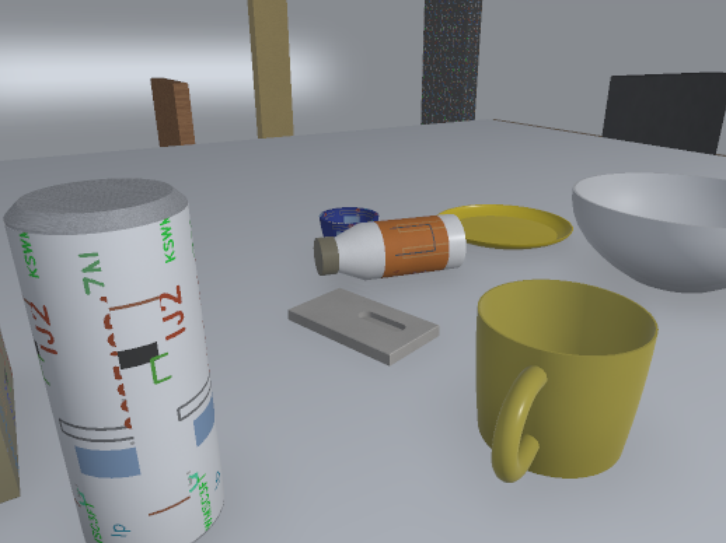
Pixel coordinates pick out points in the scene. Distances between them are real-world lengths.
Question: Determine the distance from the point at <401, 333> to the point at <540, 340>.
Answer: ~9.0 centimetres.

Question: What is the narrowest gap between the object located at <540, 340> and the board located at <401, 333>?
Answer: ~6.2 centimetres.

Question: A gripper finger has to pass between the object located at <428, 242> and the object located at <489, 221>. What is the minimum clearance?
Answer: ~3.0 centimetres.

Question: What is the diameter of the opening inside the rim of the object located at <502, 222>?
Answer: ~13.3 centimetres.

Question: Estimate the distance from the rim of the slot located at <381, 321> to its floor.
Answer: ~0.4 centimetres.

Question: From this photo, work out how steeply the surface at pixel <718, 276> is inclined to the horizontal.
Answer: ~49°.

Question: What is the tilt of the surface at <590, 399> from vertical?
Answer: ~3°.

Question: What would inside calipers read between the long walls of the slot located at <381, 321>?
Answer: ~1.2 centimetres.

